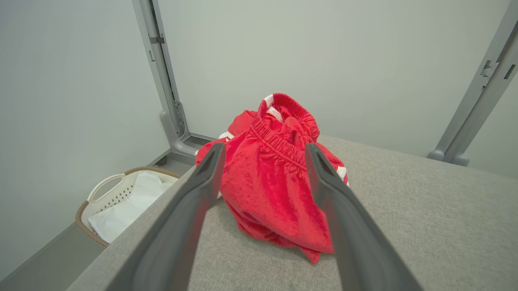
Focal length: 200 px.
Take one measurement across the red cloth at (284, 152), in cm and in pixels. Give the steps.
Real size: about 18.8 cm
Opposite edges: (274, 243), (291, 98)
Apparent size = sqrt((291 - 274)^2 + (243 - 98)^2) = 146 px
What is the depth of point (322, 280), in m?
0.181
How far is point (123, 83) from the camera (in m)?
0.599
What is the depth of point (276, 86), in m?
0.666
